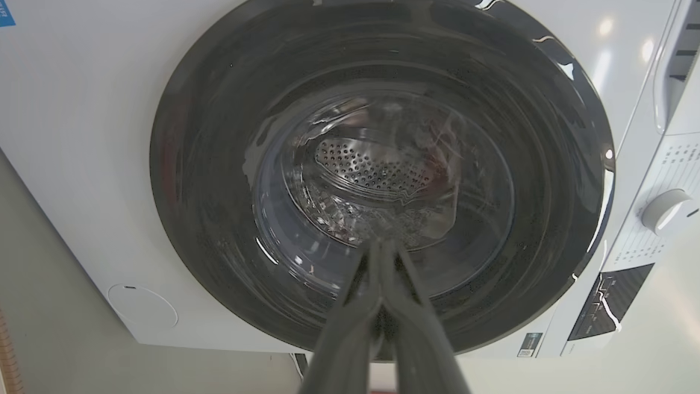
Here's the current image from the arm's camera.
Taking depth into account, the point at (444, 89) and the point at (318, 32) are 115 mm apart.
Measured in 3D, the distance from the point at (519, 324) to the point at (63, 230) is 604 mm.
Measured from the camera, the point at (63, 230) sits behind the point at (496, 79) by 216 mm.
For the point at (519, 324) versus the point at (444, 89), the deeper object is the point at (519, 324).
The point at (31, 176) lies at a distance from the point at (496, 79) of about 526 mm.
